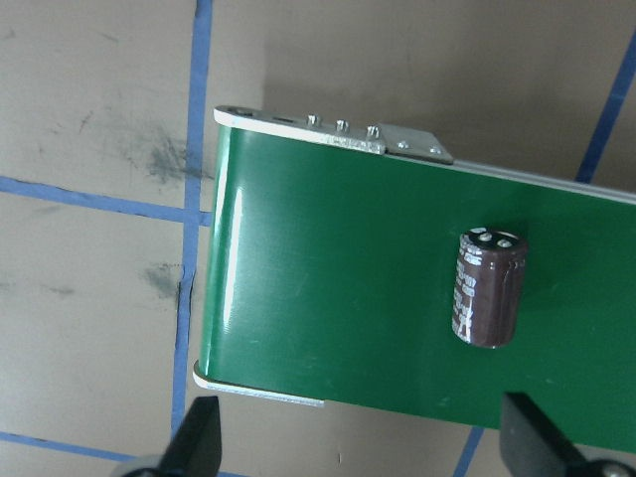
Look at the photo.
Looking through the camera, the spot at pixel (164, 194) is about 30.4 centimeters away.
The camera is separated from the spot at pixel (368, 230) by 23.3 centimeters.
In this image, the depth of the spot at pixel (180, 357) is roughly 35.5 centimeters.
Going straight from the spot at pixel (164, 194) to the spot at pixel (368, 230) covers 14.8 centimeters.
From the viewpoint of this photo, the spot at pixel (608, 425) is 27.1 centimeters away.
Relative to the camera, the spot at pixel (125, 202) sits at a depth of 30.8 centimeters.
